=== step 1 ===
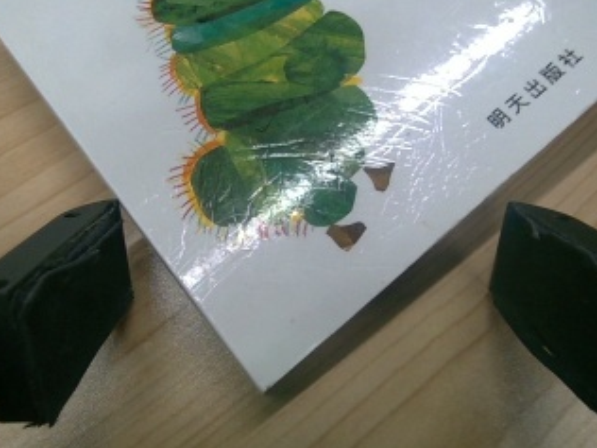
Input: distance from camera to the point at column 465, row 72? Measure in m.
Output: It's about 0.095 m away.
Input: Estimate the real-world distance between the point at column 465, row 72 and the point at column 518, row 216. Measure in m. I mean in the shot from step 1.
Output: Somewhere around 0.036 m.
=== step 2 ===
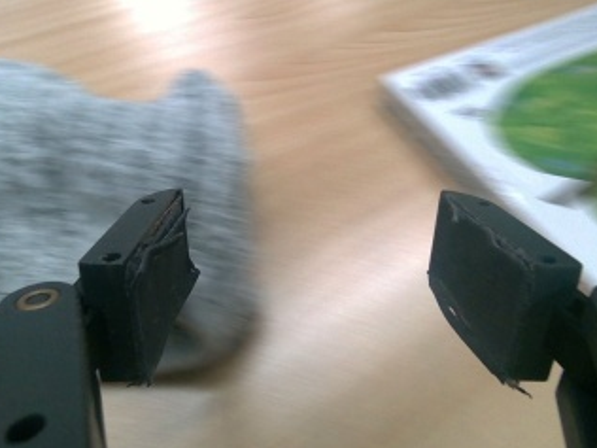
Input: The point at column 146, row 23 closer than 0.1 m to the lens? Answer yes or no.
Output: No
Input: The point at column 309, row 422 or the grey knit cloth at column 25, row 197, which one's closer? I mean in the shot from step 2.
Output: The point at column 309, row 422 sits closer.
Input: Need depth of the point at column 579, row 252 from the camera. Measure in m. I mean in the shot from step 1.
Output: That's 0.070 m.
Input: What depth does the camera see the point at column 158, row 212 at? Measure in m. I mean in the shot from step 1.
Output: The point at column 158, row 212 sits about 0.082 m away.
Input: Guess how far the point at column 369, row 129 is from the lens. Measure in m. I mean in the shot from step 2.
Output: The camera is 0.202 m from the point at column 369, row 129.
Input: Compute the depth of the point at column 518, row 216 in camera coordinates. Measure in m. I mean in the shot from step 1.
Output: The camera is 0.083 m from the point at column 518, row 216.
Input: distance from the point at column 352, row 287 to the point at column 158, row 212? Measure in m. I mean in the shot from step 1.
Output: Roughly 0.041 m in a straight line.
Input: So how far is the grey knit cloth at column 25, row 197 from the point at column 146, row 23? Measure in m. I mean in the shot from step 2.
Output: approx 0.146 m
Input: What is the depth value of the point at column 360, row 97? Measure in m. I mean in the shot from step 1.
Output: Its depth is about 0.092 m.
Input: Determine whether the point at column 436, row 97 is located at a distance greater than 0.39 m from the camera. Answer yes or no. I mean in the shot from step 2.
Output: No
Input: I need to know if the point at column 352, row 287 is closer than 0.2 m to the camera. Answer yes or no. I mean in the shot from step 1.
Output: Yes
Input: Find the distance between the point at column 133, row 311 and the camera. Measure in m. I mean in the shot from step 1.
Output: The depth is 0.095 m.
